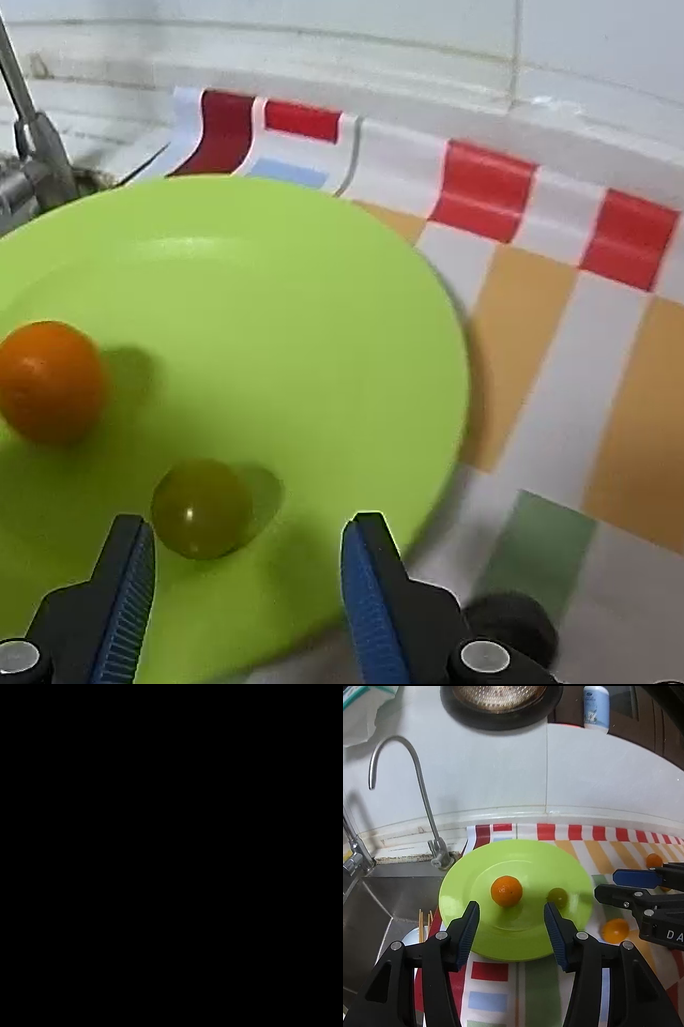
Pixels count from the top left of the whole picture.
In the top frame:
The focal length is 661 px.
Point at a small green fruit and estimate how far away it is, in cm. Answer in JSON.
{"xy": [203, 510], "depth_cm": 17.6}
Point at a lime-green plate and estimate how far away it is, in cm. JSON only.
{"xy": [324, 304], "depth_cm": 23.9}
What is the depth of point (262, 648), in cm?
15.2
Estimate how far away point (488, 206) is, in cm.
27.4
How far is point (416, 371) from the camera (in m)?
0.205
